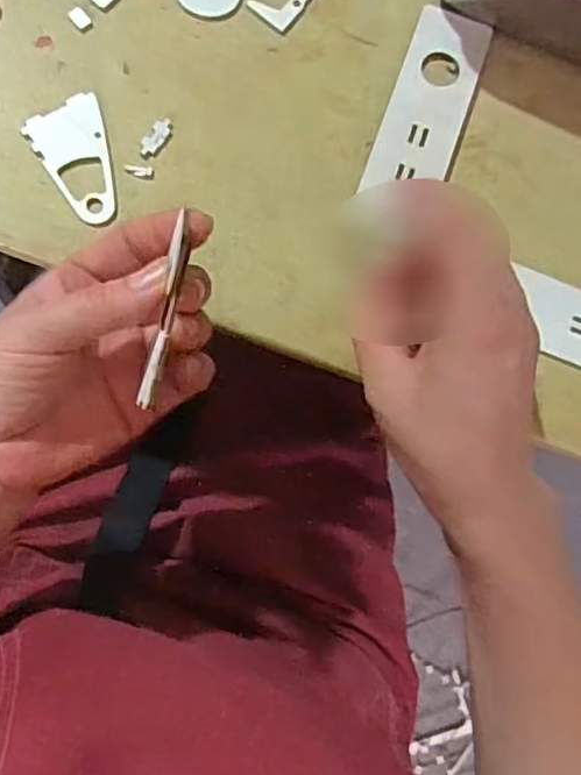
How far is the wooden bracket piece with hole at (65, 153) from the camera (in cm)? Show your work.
Opposite edges: (54, 109), (112, 222)
True size ≈ 7.0 cm
Apparent size = √((112 − 54)² + (222 − 109)²) = 127 px
Focal length ≈ 680 px
Depth = focal length × true size / apparent size = 680 × 7.0 / 127 = 37.5 cm
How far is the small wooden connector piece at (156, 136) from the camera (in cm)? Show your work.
Opposite edges: (170, 121), (141, 157)
True size ≈ 2.6 cm
Apparent size = √((170 − 141)² + (157 − 121)²) = 46 px
Depth = focal length × true size / apparent size = 680 × 2.6 / 46 = 38.4 cm
